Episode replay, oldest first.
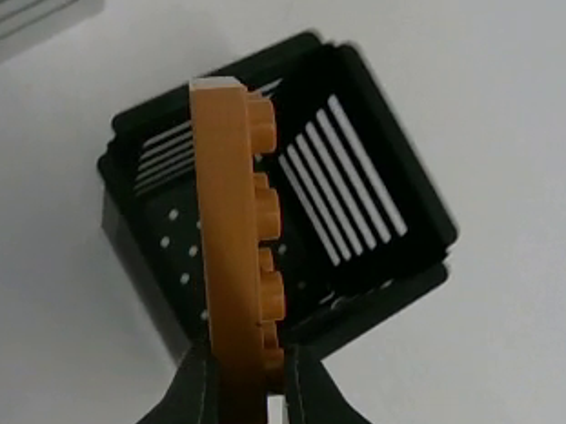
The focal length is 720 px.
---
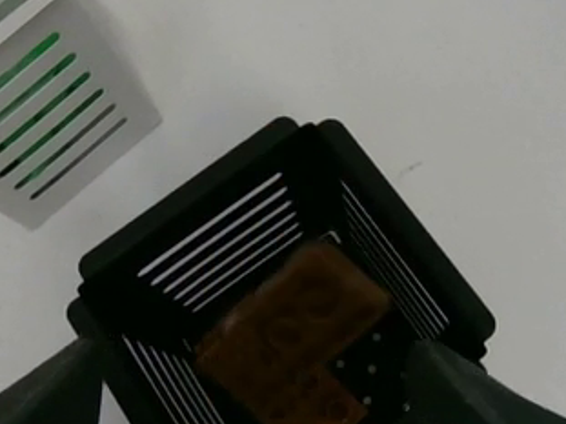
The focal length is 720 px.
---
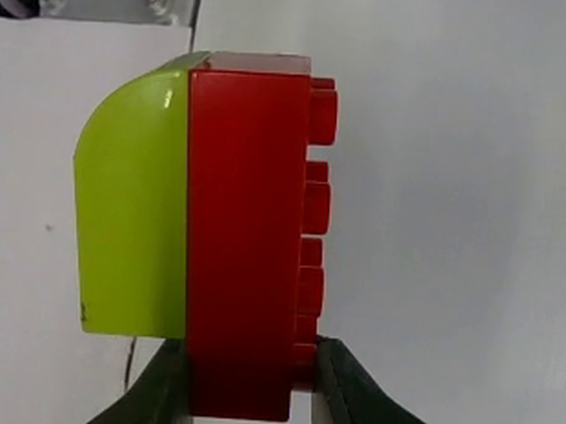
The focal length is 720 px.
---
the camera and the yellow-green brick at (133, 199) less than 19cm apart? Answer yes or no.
Yes

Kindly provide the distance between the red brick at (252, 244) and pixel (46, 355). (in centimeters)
26.5

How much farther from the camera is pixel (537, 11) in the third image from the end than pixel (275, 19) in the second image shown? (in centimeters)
5.4

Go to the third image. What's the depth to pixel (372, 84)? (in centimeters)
33.2

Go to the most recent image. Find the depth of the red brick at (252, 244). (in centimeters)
12.0

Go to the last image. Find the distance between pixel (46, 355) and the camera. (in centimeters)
35.0

